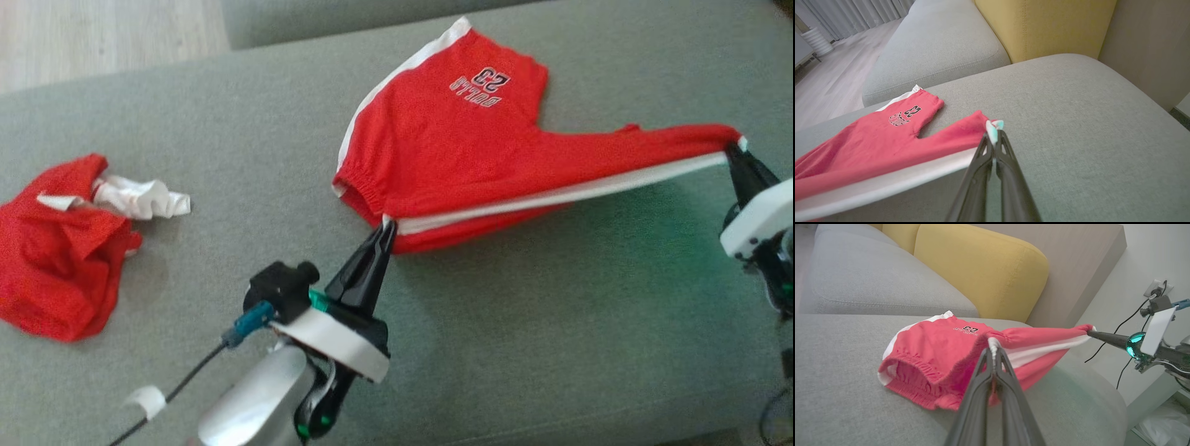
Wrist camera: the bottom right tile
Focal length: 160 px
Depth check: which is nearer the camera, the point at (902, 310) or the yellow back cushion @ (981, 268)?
point at (902, 310)
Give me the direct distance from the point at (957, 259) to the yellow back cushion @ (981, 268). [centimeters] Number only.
21.7
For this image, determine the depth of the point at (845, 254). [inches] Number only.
23.0
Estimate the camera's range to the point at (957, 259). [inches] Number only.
35.3
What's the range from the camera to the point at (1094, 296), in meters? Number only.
0.947
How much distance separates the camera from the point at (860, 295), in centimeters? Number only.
41.4
